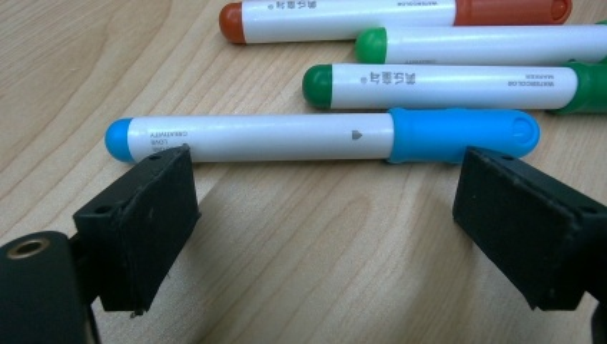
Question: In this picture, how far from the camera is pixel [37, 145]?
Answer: Depth: 0.108 m.

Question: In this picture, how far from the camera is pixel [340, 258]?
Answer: Depth: 0.093 m.

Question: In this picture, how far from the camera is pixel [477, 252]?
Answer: Depth: 0.094 m.

